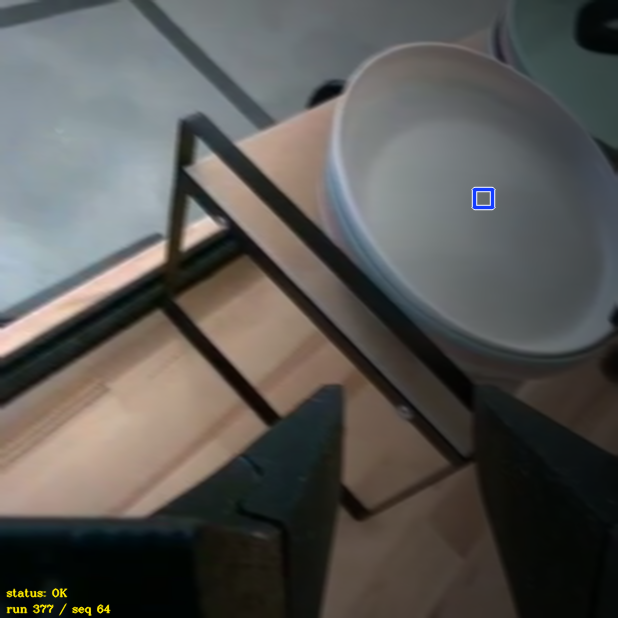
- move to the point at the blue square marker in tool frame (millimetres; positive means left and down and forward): [-54, -11, 213]
